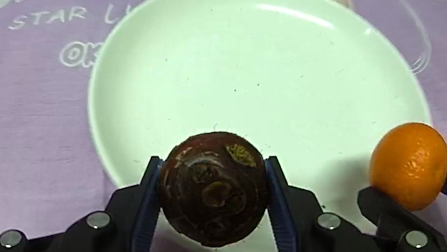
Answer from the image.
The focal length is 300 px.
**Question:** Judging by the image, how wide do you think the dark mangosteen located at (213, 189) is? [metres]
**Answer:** 0.038

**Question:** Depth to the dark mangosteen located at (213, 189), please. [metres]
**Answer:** 0.095

